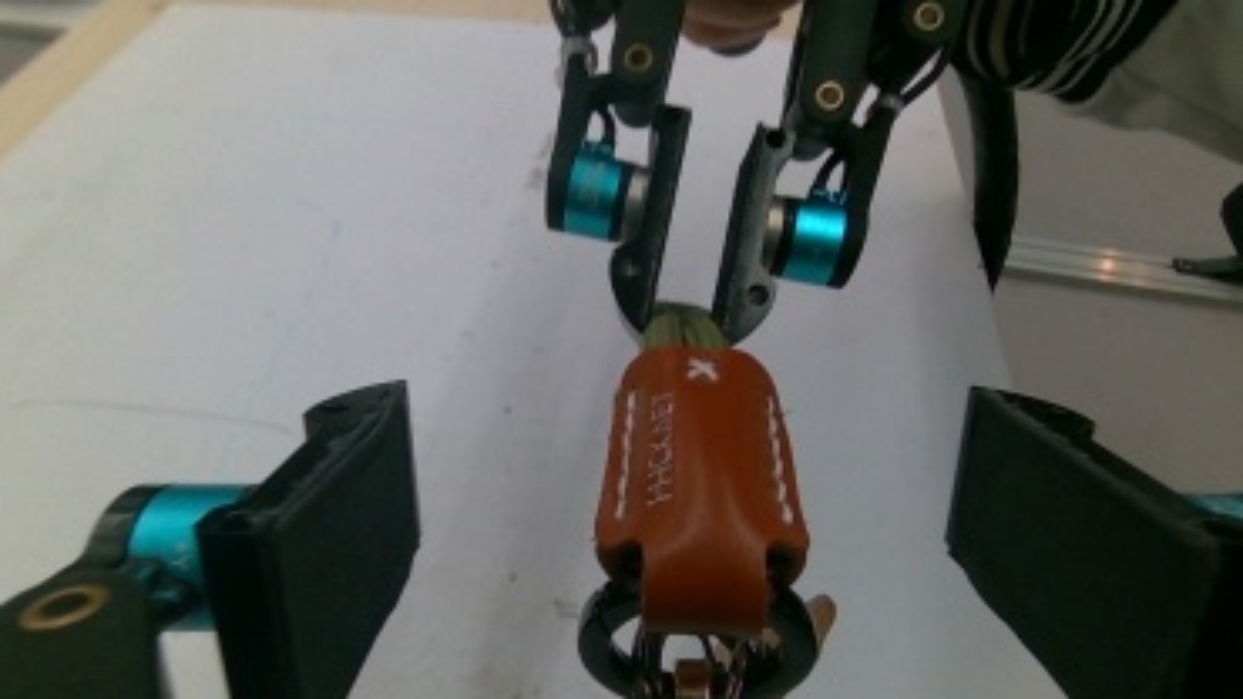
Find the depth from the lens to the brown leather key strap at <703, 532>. 7.8 centimetres
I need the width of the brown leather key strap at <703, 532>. 2.2 centimetres
